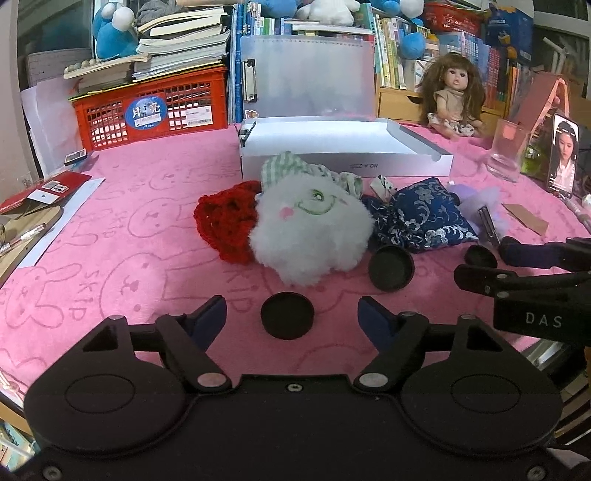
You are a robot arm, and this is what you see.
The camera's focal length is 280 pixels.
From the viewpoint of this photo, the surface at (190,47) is four hundred forty-eight millimetres away.
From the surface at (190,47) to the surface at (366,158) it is four hundred forty-two millimetres.
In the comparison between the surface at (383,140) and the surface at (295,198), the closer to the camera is the surface at (295,198).
